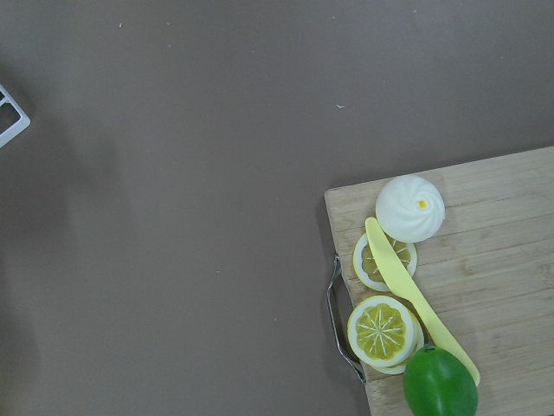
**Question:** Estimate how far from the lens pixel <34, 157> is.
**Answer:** Maybe 15.0 in.

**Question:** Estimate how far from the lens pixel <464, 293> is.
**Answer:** Maybe 14.4 in.

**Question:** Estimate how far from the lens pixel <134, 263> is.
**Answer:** Maybe 14.7 in.

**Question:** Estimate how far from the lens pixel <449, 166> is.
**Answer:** Maybe 15.0 in.

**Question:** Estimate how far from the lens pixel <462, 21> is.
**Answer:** Maybe 16.4 in.

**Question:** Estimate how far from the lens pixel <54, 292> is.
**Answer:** Maybe 14.4 in.

